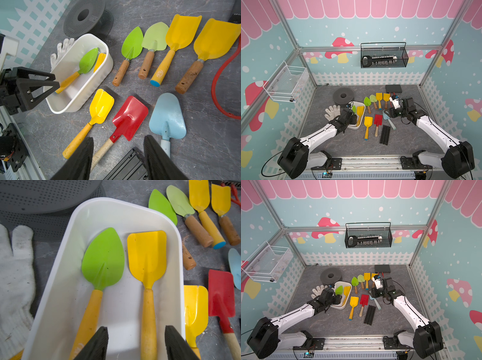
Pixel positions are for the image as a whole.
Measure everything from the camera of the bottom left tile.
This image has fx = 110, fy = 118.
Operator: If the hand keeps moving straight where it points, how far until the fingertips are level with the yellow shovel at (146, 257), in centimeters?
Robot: Roughly 13.1 cm ahead of the tips.
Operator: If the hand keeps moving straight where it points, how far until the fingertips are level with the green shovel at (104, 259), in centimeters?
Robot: Roughly 11.5 cm ahead of the tips.
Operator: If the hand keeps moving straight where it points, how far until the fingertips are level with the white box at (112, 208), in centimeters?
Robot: Roughly 12.8 cm ahead of the tips.
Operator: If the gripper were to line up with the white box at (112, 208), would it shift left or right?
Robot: Looks like left.
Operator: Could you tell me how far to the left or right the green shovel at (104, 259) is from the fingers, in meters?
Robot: From here, 0.054 m to the left.
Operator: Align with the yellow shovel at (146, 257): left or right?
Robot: Confirmed: right.
